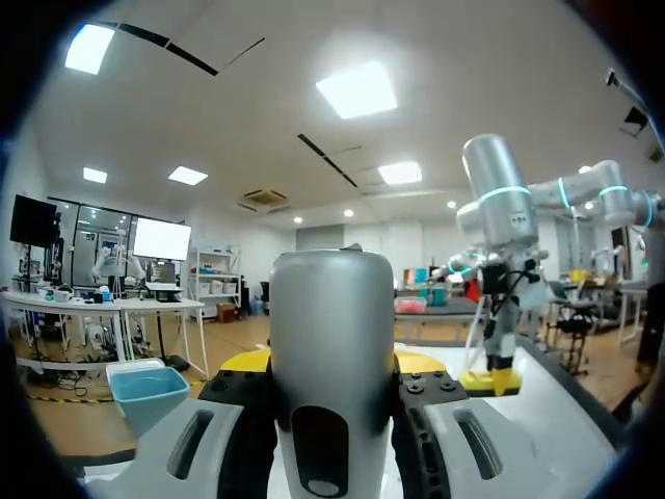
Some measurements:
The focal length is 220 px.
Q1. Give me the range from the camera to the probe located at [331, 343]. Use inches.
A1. 2.7

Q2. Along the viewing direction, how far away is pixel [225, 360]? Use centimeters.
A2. 212.3

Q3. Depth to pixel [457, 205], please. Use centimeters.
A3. 413.0

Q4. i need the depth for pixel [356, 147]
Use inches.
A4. 100.7

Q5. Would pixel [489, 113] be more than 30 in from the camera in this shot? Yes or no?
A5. yes

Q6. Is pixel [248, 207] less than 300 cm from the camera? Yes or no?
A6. no

